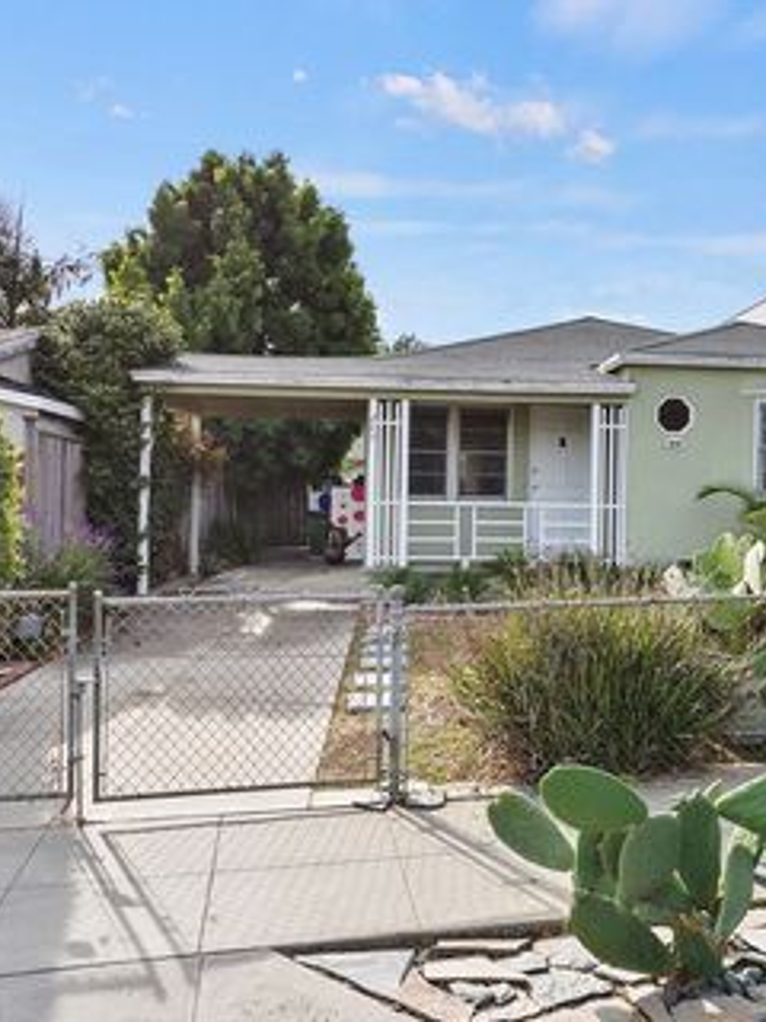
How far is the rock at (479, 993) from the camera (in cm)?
338.1
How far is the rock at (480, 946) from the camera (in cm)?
370.3
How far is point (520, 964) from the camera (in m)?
3.598
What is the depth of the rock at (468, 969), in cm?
352.6
